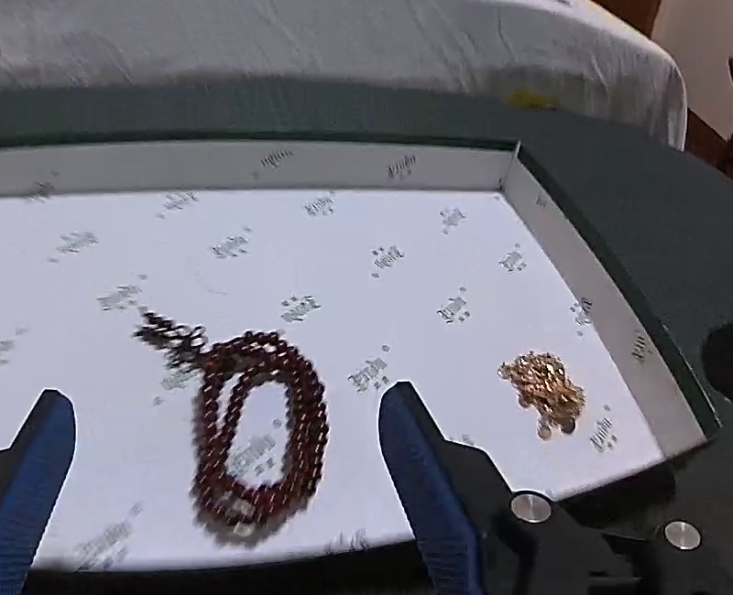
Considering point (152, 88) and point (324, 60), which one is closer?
point (152, 88)

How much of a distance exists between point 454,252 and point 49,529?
0.23 meters

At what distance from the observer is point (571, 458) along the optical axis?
0.717ft

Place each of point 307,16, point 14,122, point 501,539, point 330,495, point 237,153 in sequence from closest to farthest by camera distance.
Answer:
point 501,539 < point 330,495 < point 237,153 < point 14,122 < point 307,16

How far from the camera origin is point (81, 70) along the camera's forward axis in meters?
0.40

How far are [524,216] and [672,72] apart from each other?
1.568 feet

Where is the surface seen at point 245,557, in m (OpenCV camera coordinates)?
(-0.034, 0.082, 0.160)

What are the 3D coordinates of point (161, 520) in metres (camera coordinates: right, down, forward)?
(-0.062, 0.073, 0.162)

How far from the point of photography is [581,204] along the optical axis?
15.26 inches

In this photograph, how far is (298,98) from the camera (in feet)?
1.43

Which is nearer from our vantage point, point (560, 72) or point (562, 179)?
point (562, 179)

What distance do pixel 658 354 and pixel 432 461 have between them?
0.629ft

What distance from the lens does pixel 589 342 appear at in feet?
0.89

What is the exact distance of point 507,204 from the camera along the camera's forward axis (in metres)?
0.34

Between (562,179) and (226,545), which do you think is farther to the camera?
(562,179)

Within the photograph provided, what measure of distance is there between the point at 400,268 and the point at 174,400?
0.13 metres

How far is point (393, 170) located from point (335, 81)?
211 mm

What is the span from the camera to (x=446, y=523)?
0.276 ft

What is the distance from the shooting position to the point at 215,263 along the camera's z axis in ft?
0.82

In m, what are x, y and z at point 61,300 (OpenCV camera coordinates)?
(-0.127, 0.003, 0.212)

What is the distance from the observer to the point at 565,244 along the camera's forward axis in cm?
29.9

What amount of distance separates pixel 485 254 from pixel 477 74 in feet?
1.00

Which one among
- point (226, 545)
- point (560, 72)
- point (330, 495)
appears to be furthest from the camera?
point (560, 72)
